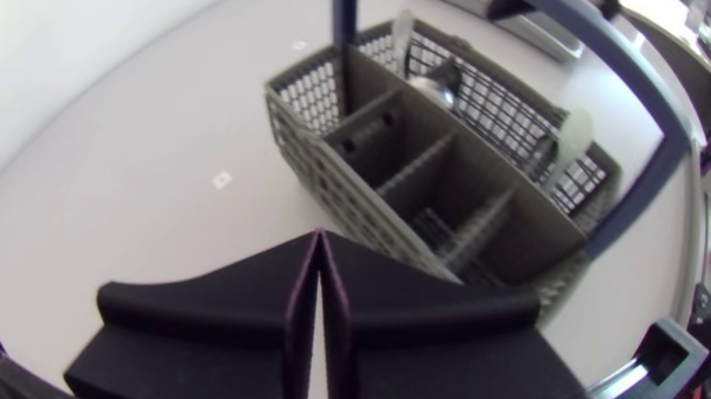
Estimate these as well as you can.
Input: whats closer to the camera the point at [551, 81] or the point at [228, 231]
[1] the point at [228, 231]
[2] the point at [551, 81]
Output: 1
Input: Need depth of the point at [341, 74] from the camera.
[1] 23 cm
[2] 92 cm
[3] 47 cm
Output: 1
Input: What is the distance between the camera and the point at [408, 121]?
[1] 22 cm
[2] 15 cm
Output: 1
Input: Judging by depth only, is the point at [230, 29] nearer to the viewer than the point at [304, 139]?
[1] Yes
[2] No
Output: 2
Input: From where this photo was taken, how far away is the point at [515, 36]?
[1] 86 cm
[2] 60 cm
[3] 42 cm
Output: 3
